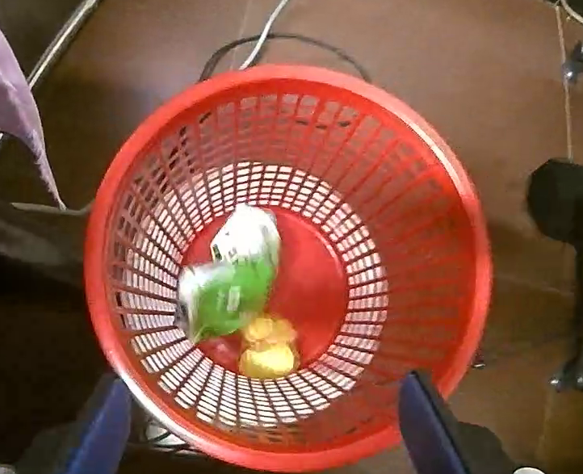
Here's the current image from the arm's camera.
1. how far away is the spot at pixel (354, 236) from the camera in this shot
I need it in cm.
37.7 cm
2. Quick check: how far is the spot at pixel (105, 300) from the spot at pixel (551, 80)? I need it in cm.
87.0 cm
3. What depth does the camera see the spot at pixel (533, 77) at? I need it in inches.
31.2 in
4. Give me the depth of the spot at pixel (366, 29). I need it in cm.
76.2 cm
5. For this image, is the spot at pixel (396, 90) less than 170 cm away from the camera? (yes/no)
yes
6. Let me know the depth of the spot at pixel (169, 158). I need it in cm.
27.1 cm
